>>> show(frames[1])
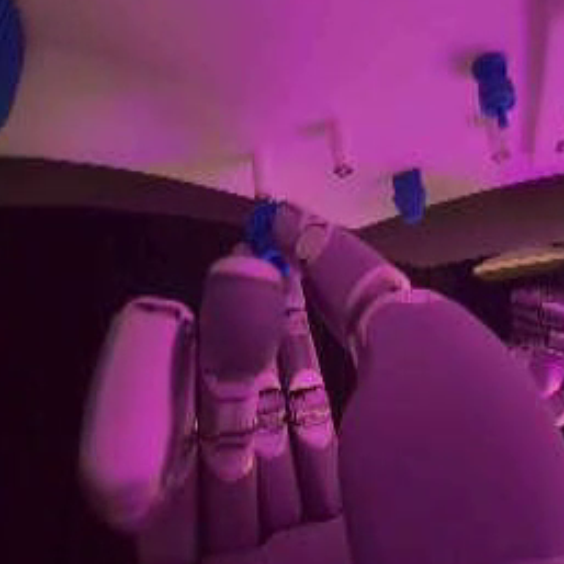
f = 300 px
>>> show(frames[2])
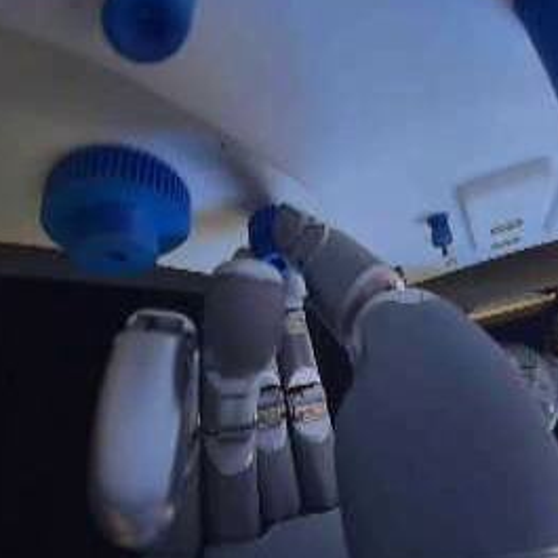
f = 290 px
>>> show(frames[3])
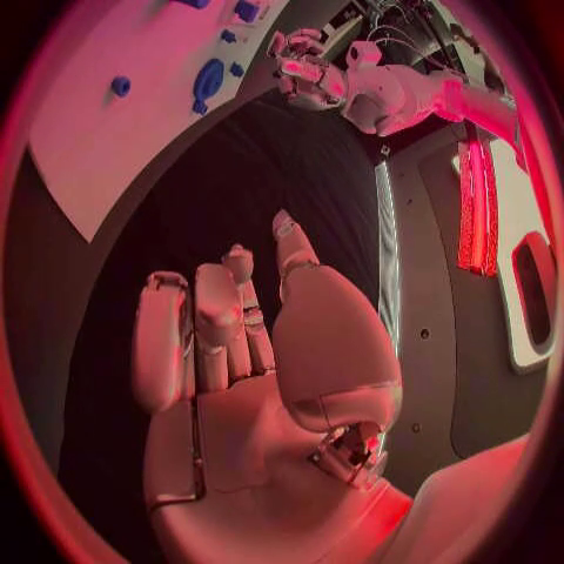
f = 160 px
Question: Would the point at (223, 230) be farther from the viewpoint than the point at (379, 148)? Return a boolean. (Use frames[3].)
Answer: false

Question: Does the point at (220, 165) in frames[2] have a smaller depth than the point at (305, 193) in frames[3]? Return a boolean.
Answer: true

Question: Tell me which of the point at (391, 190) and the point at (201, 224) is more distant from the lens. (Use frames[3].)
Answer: point at (391, 190)

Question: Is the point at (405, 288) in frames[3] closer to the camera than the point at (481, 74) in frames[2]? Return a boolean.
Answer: false

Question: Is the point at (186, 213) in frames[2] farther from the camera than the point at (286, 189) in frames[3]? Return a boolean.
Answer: false

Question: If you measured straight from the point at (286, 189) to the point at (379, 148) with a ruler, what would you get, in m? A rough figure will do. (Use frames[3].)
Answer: 2.49

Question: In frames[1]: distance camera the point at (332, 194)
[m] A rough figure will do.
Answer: 0.20

